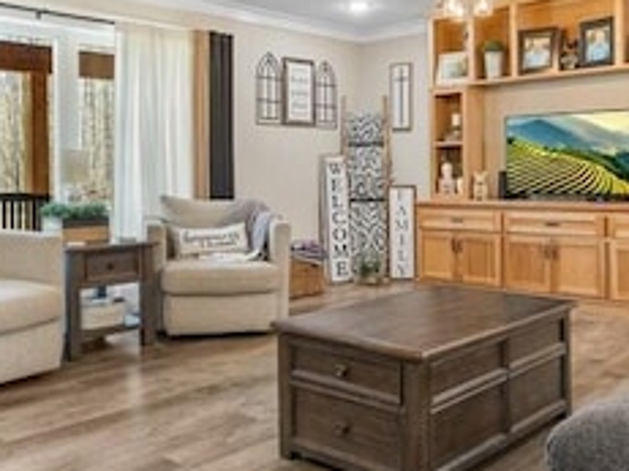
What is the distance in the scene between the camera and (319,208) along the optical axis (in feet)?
22.2

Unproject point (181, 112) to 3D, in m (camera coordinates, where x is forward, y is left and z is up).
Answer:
(5.44, 1.00, 0.92)

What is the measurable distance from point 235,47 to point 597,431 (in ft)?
16.8

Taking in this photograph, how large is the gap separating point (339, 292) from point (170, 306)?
6.62 ft

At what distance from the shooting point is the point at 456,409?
2.43m

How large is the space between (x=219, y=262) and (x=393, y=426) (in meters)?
2.38

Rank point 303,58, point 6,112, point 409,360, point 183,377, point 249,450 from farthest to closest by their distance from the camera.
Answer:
point 303,58 → point 6,112 → point 183,377 → point 249,450 → point 409,360

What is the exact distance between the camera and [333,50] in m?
6.88

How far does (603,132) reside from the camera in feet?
18.1

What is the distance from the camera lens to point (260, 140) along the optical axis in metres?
6.18

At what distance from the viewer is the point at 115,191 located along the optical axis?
511 cm

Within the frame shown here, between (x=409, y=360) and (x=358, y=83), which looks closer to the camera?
(x=409, y=360)

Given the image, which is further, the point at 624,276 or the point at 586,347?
the point at 624,276

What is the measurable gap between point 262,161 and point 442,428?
4.12 meters

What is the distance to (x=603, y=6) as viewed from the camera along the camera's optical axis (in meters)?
5.60

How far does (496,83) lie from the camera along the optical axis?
19.7ft

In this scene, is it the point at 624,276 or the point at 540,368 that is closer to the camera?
the point at 540,368

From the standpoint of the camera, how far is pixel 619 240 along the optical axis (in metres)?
5.22

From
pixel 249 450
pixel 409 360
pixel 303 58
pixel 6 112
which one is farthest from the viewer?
pixel 303 58

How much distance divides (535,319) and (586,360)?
1.35 metres

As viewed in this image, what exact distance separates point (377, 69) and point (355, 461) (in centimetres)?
523

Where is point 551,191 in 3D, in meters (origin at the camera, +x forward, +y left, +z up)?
(5.79, -1.82, 0.35)

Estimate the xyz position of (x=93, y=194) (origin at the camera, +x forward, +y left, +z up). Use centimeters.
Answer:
(505, 152, 29)
